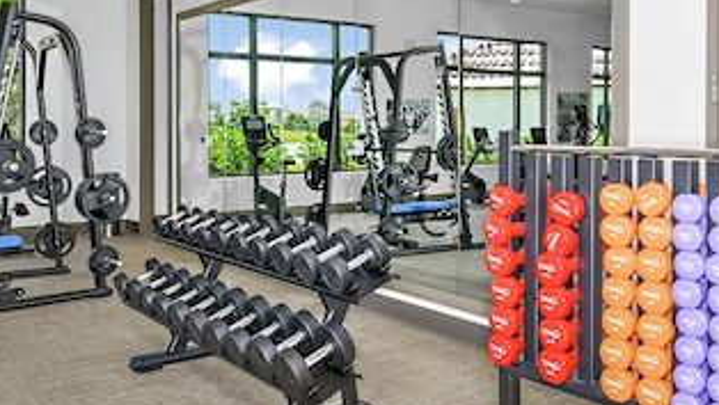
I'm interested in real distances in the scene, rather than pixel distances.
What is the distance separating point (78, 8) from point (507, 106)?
5.75 meters

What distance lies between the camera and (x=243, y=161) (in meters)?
6.98

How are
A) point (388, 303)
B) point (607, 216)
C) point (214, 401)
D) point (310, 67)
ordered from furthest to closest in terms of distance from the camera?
point (310, 67), point (388, 303), point (214, 401), point (607, 216)

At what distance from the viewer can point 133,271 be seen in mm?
6668

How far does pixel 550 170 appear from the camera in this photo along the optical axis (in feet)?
7.35

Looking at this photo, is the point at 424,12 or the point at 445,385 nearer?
the point at 445,385

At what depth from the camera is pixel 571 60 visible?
3.97 m

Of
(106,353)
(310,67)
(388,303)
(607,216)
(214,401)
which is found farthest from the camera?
(310,67)

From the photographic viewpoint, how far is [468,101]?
4849mm

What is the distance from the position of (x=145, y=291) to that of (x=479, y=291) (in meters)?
1.84

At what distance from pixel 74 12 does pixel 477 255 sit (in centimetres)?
585

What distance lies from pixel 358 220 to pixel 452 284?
137 centimetres

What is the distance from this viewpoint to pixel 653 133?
333 centimetres

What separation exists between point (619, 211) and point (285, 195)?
4.75m

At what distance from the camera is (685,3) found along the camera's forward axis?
320cm

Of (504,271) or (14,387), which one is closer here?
(504,271)

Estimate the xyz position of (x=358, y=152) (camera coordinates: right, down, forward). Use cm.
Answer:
(-1, -37, 582)

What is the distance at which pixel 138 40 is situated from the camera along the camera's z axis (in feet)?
27.7

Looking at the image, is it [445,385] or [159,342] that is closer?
[445,385]

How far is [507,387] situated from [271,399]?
145 cm

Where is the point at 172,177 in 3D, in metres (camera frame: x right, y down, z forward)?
(-1.84, -0.25, 7.85)

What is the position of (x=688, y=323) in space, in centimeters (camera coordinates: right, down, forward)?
(80, 29, 192)

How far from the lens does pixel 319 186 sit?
6.20 meters
